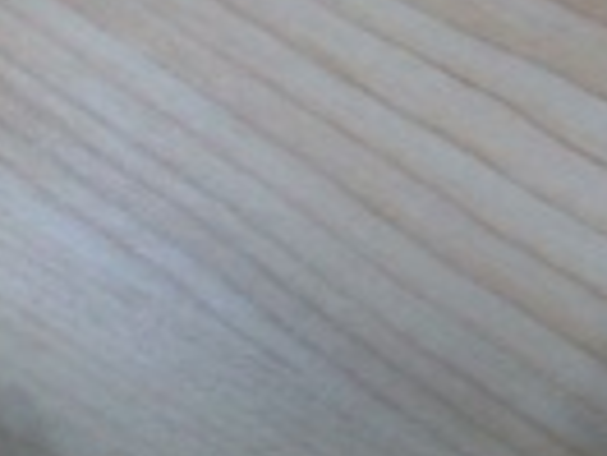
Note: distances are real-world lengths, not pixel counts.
Please determine how far apart the spot at [439, 94] and the spot at [246, 168] are.
About 28 mm.
Compute the depth of the spot at [452, 398] in camera coordinates.
About 109 mm.
The spot at [85, 80] to the spot at [508, 356], how far?
About 63 mm.
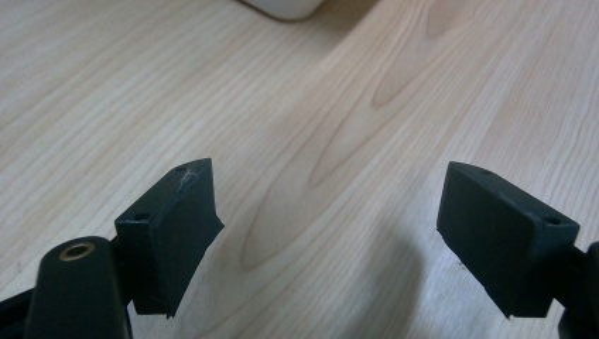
Please determine how far apart the spot at [308, 191] and the spot at [462, 86] are.
About 93 mm.
Compute the depth of the spot at [116, 294] in camera coordinates.
About 55 mm.
The spot at [253, 212] to the spot at [216, 157], how far?
About 29 mm.
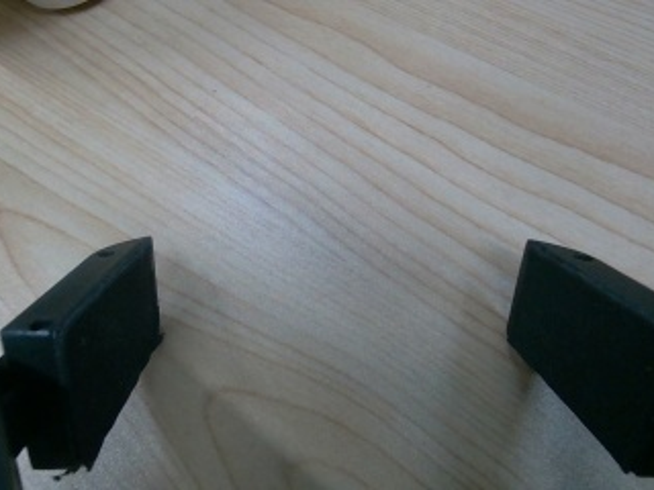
Please determine how far apart the spot at [35, 205] and the spot at [291, 178] are.
About 68 mm.
Compute the depth of the spot at [291, 178] in camera coordinates.
About 120 mm.
The spot at [432, 168] to the spot at [336, 272], how far?
About 42 mm.
